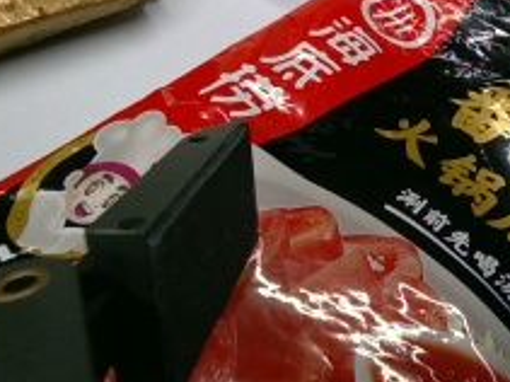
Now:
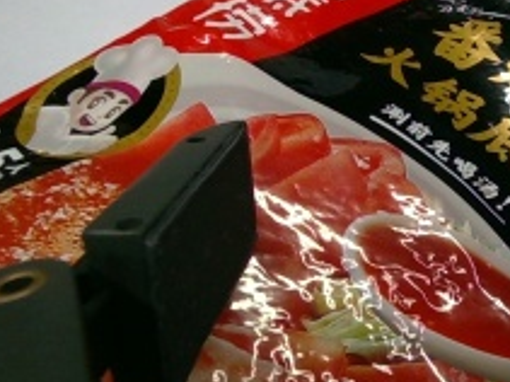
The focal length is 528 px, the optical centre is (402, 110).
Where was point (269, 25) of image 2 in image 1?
[278, 98]
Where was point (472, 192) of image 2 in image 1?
[493, 293]
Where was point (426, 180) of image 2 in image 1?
[444, 281]
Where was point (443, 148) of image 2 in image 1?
[462, 240]
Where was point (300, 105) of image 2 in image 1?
[311, 195]
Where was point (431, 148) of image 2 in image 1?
[449, 241]
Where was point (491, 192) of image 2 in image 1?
out of view
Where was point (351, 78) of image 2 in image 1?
[364, 158]
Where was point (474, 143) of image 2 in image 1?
[495, 232]
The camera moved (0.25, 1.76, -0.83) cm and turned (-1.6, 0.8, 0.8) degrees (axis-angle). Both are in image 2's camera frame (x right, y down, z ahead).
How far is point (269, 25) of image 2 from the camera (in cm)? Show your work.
In image 1: (278, 98)
Lens distortion: small
Corrected for the turn = (278, 98) rotated by (1.6, -0.8, -0.8) degrees = (270, 85)
Shift in y = 85 - 25 = 60 px
Pixels from centre = 85 - 110 = -25 px
Depth = (focal length * move down - pixels from centre * move ahead) / shift = (528 * 1.76 - (-25) * (-0.83)) / 60 = (929.28 - 20.75) / 60 = 908.53 / 60 = 15.1 cm
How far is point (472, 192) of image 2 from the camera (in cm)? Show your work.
In image 1: (493, 293)
Lens distortion: small
Corrected for the turn = (493, 293) rotated by (1.6, -0.8, -0.8) degrees = (487, 275)
Shift in y = 275 - 192 = 83 px
Pixels from centre = 275 - 110 = 165 px
Depth = (focal length * move down - pixels from centre * move ahead) / shift = (528 * 1.76 - 165 * (-0.83)) / 83 = (929.28 - (-136.95)) / 83 = 1066.23 / 83 = 12.8 cm
